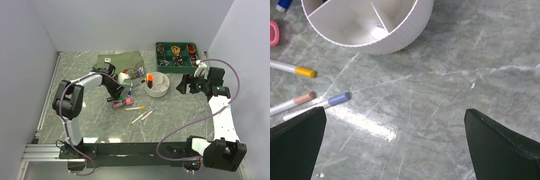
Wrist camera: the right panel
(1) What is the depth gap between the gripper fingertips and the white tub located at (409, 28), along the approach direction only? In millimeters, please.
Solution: 138 mm.
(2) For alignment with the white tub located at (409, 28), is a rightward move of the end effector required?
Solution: Yes.
